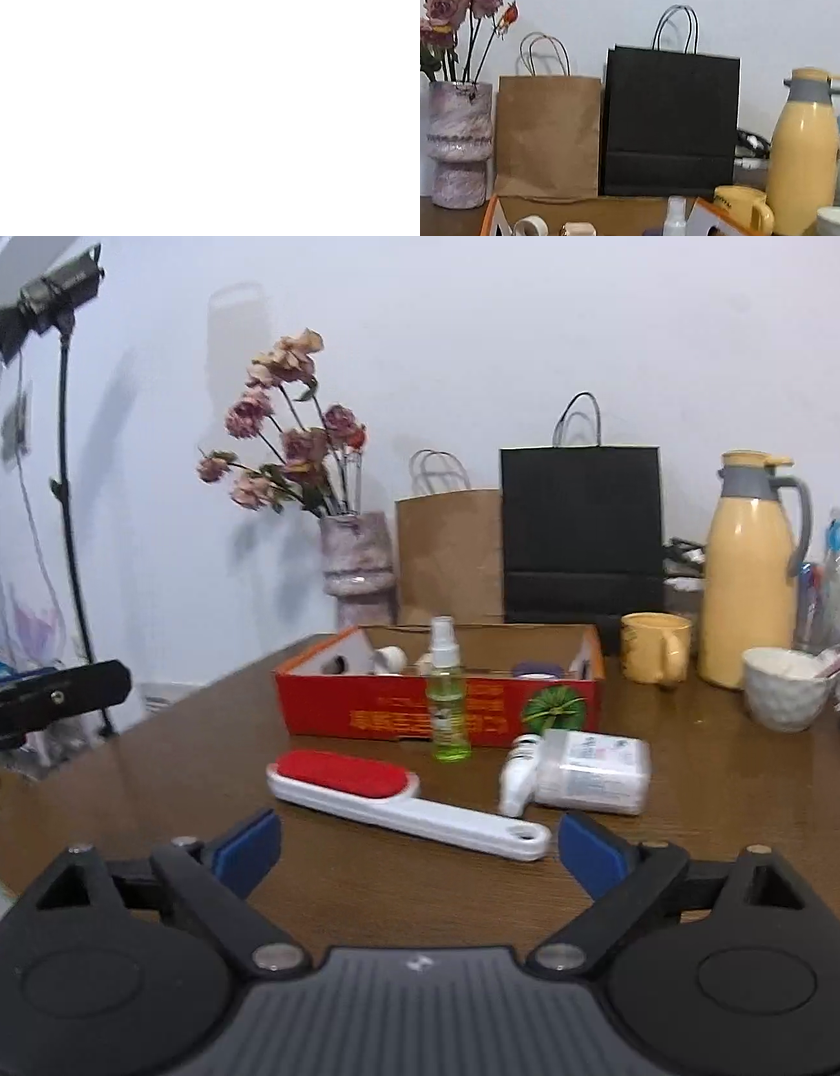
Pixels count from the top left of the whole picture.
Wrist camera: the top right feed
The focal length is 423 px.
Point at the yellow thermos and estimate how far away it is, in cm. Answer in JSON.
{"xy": [805, 156], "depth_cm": 69.9}
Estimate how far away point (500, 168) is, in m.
0.827
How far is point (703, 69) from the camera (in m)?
0.785
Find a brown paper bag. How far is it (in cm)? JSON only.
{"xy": [548, 134], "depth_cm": 81.1}
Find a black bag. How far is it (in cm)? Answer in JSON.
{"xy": [669, 123], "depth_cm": 79.0}
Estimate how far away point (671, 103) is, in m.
0.787
